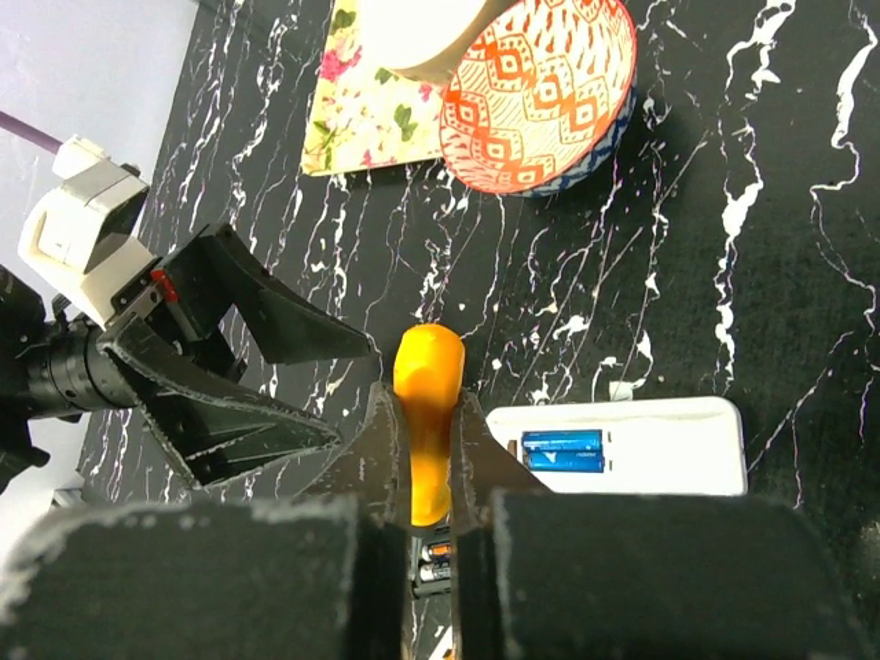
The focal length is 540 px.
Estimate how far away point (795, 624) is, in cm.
3.3
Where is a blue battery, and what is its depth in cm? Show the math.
Pixel: (536, 440)
Edge pixels: (521, 441), (601, 441)
Size in the image = 601 - 521 = 80 px
Actual size: about 4.3 cm
Depth = focal length * actual size / size in the image = 540 * 4.3 / 80 = 29.0 cm
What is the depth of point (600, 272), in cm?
30.3
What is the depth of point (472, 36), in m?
0.318
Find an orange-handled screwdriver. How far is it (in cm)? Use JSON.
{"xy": [429, 365], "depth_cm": 12.0}
